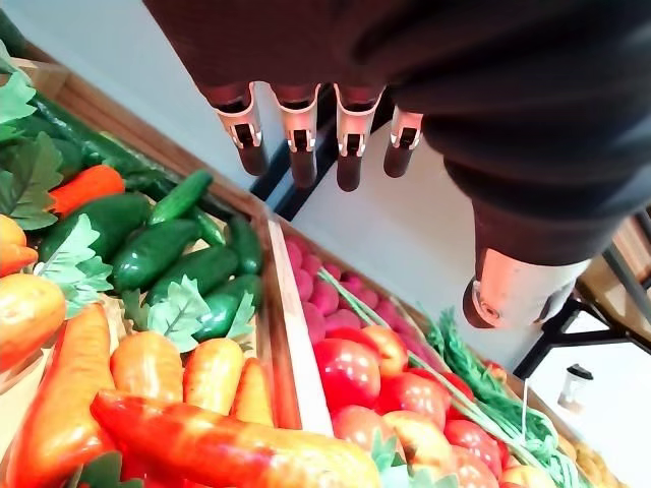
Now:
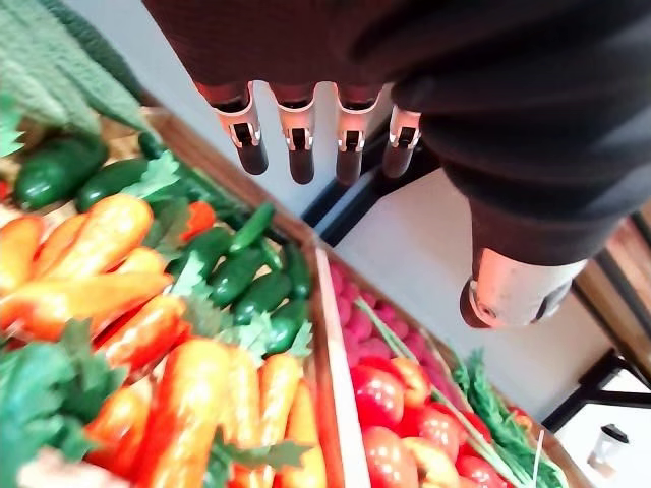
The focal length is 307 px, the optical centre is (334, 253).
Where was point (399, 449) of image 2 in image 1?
[380, 430]
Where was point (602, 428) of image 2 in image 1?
[568, 369]
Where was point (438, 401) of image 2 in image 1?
[417, 366]
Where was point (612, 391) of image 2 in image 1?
[574, 333]
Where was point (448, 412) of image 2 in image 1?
[428, 376]
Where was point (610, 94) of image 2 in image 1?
on the gripper
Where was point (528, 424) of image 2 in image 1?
[503, 376]
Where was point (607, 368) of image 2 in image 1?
[567, 312]
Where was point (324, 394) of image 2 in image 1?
[284, 380]
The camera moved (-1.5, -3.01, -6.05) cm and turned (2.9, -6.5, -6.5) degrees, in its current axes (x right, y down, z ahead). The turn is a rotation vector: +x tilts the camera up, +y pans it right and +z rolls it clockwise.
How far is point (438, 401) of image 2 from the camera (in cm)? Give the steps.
In image 1: (417, 366)
Lens distortion: small
Without the rotation = (417, 366) rotated by (-2.9, 6.5, 6.5) degrees = (443, 400)
Disparity in x = 443 - 438 = 5 px, too small to triangulate
Depth by eye ≈ 47.0 cm
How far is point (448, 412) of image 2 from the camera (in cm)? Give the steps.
In image 1: (428, 376)
Lens distortion: small
Without the rotation = (428, 376) rotated by (-2.9, 6.5, 6.5) degrees = (454, 413)
Disparity in x = 454 - 448 = 6 px, too small to triangulate
Depth by eye ≈ 44.7 cm
